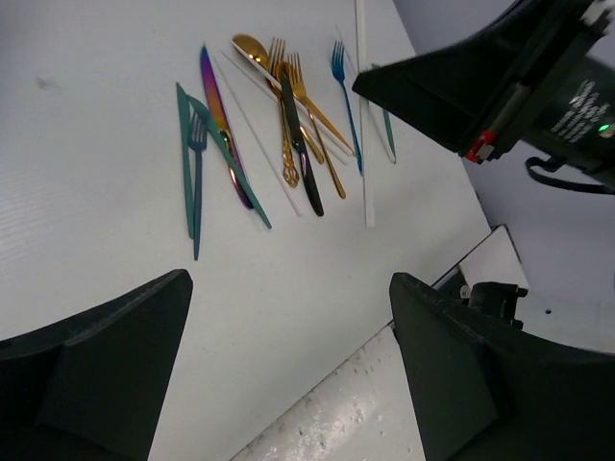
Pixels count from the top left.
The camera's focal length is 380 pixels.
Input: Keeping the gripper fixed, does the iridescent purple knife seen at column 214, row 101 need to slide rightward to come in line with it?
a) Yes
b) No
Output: a
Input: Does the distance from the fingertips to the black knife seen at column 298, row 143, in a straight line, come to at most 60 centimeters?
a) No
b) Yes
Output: b
